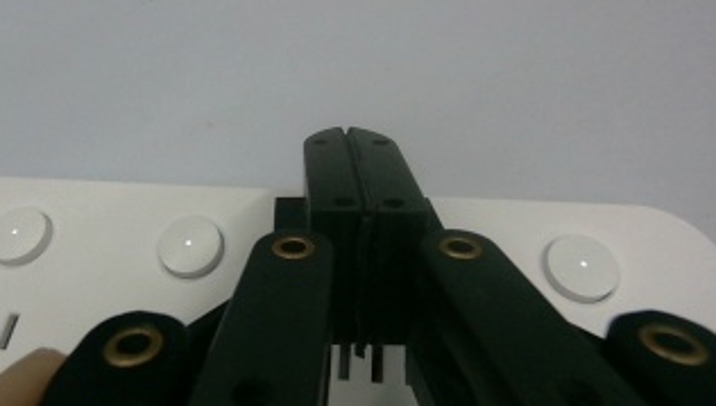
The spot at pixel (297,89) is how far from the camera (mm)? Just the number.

178

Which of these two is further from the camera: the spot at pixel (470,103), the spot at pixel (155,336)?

spot at pixel (470,103)

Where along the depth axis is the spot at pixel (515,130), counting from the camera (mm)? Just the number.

169

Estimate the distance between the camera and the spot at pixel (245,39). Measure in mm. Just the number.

192

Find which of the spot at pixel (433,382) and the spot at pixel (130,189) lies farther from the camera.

spot at pixel (130,189)

